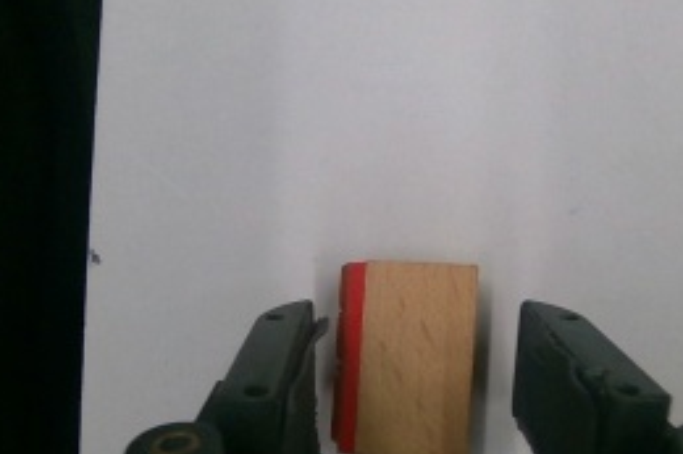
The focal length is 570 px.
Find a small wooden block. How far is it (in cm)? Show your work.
Location: (408, 360)
Endpoints: (341, 357), (475, 365)
Size in the image = sqrt((475 - 341)^2 + (365 - 357)^2) = 134 px
Physical size: about 2.4 cm
Distance from the camera = focal length * physical size / size in the image = 570 * 2.4 / 134 = 10.2 cm
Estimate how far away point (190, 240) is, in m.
0.123
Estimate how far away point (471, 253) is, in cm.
11.8
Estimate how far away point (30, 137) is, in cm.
13.9
